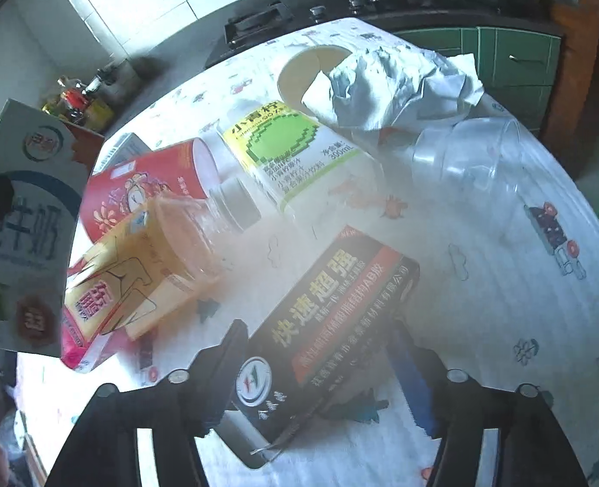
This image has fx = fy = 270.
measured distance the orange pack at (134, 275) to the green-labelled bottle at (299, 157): 106mm
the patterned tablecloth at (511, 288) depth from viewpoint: 106mm
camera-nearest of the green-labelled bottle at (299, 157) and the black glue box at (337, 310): the black glue box
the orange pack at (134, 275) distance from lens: 119mm
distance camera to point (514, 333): 95mm
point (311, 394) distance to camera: 98mm
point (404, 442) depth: 90mm
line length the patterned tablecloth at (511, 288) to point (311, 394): 114mm
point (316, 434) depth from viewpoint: 106mm
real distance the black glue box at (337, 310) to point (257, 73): 373mm
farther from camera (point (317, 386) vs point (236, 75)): point (236, 75)
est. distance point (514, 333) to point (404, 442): 76mm
